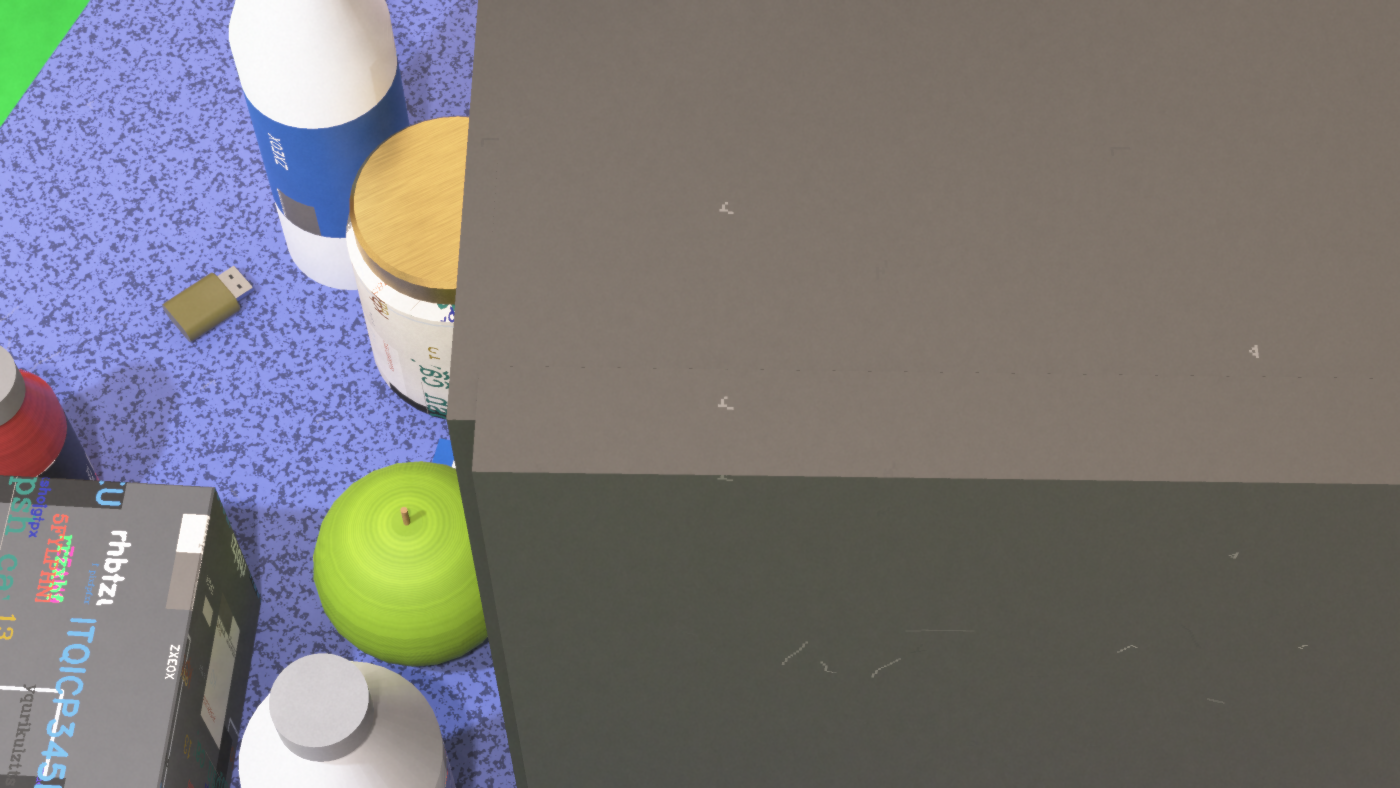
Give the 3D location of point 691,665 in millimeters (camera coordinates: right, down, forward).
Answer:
(-1, 38, 305)

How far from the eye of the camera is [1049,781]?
1.138ft

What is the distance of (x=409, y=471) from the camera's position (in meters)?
0.802

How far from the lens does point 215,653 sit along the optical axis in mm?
774

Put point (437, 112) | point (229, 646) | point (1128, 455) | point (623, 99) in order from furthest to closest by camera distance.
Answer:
point (437, 112) → point (229, 646) → point (623, 99) → point (1128, 455)

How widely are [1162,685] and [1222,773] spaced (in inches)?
1.61

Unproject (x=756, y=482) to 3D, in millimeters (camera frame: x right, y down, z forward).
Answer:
(7, 10, 255)

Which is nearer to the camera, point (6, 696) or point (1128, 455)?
point (1128, 455)

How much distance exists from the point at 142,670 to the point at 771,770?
0.431 metres

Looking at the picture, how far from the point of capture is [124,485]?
759mm

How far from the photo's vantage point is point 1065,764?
34.0cm

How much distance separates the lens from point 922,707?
12.54 inches

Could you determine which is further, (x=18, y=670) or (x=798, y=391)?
(x=18, y=670)

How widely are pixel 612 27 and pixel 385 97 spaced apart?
0.552 meters

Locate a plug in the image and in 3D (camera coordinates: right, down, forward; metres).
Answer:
[207,302], at (-0.204, -0.038, 0.900)

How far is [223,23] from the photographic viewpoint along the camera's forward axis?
98.3cm

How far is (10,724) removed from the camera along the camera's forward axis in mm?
716

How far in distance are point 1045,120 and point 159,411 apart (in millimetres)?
664
